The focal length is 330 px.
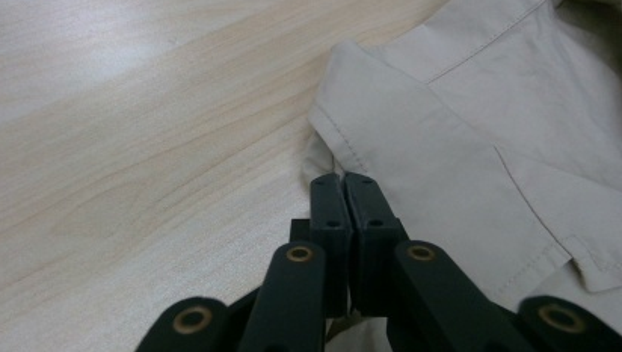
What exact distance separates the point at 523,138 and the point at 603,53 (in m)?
0.066

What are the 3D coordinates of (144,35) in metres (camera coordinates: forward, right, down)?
(0.141, -0.072, -0.061)

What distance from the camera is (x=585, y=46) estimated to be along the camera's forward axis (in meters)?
0.145

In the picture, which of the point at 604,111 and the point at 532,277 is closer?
the point at 532,277

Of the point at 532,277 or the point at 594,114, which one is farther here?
the point at 594,114

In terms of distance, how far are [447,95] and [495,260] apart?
6.5cm

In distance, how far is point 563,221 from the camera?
10.4cm

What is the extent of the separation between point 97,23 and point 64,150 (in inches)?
2.43

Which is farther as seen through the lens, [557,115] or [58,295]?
[557,115]

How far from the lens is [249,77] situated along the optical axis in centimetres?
13.5

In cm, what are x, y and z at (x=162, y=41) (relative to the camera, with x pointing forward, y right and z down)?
(14.0, -6.4, -5.8)

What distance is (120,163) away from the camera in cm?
11.8

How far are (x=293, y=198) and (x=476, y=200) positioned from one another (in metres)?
0.061

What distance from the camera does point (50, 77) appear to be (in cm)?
13.1

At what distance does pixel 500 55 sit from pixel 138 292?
0.163 m

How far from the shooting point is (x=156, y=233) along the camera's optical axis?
10.9cm

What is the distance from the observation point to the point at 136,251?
107 millimetres

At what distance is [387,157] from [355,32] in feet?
0.231

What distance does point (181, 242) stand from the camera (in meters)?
0.109

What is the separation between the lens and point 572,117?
12.7 cm

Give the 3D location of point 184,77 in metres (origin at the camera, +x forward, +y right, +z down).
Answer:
(0.133, -0.051, -0.040)
